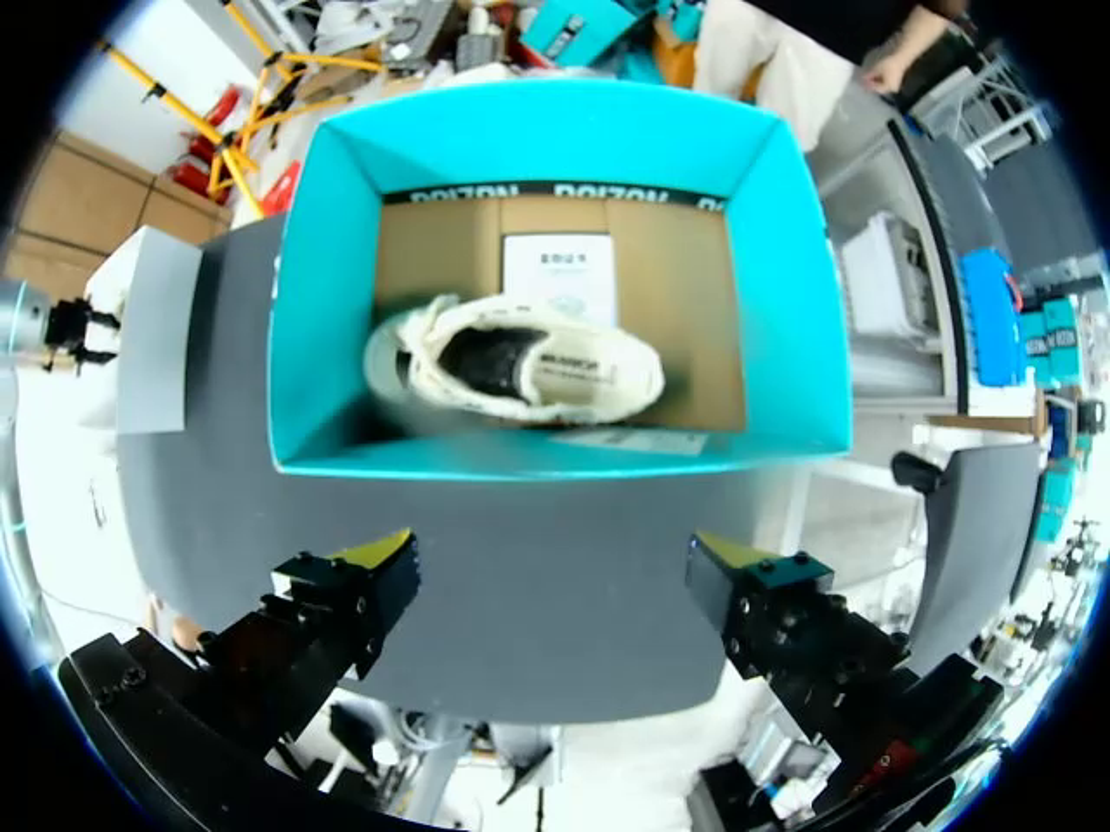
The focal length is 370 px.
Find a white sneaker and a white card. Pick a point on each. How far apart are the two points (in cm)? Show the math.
White sneaker: pixel (498, 356), depth ≈ 27.2 cm
White card: pixel (564, 269), depth ≈ 34.6 cm
Offset across the image ≈ 11.1 cm
Depth offset = 34.6 - 27.2 = 7.4 cm
Total distance = sqrt(offset across the image^2 + depth offset^2) = sqrt(11.1^2 + 7.4^2) = 13.3 cm
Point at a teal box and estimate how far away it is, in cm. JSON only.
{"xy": [399, 146], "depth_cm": 24.7}
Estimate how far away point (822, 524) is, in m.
0.359
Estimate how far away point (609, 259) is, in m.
0.344
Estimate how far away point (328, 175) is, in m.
0.222
